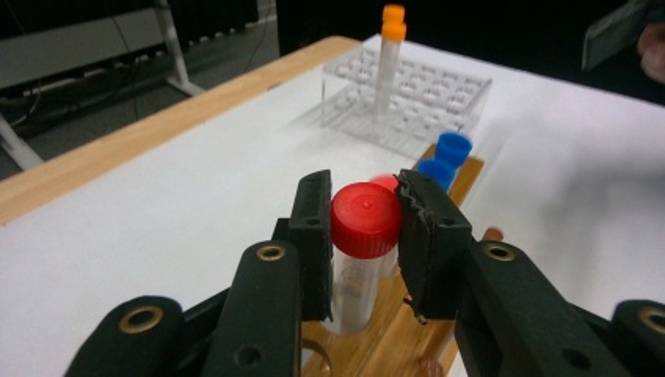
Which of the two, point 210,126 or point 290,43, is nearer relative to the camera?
point 210,126

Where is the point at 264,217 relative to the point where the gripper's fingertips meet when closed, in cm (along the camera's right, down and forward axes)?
(-6.8, 1.7, 17.7)

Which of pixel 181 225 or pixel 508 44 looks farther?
pixel 508 44

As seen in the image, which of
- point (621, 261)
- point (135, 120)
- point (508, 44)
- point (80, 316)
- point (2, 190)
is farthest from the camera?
point (135, 120)

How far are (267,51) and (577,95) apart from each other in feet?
6.841

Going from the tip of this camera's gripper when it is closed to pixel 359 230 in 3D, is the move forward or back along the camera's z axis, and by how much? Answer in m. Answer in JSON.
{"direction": "back", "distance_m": 0.028}

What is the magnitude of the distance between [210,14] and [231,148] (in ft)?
7.660

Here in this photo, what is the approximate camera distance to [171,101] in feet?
5.627

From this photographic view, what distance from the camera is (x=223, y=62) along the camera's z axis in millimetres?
2104

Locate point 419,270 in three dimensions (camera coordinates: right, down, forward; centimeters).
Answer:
(2.0, 1.9, 7.9)

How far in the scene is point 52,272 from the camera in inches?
9.60

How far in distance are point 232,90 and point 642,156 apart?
517 millimetres

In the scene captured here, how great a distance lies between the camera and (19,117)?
152.4 centimetres

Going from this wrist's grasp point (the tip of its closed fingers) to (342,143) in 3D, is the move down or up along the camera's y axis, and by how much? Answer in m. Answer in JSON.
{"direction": "up", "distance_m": 0.057}

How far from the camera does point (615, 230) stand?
0.947 ft

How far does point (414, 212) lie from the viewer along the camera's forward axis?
82mm

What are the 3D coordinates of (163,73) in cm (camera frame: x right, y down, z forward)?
(-97.4, -66.9, 195.5)

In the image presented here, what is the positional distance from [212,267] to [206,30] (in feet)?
8.090

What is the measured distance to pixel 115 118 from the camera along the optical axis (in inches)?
62.47

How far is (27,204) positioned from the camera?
319 mm

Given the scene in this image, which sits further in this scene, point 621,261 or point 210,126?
point 210,126

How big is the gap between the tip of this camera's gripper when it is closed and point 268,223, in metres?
0.183

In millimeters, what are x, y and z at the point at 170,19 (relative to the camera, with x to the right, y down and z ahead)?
(-753, -785, 1567)

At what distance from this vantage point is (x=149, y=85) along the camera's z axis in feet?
6.047

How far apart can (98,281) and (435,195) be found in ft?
0.834

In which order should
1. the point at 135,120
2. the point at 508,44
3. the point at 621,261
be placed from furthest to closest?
the point at 135,120 > the point at 508,44 > the point at 621,261

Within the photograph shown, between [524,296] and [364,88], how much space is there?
1.091ft
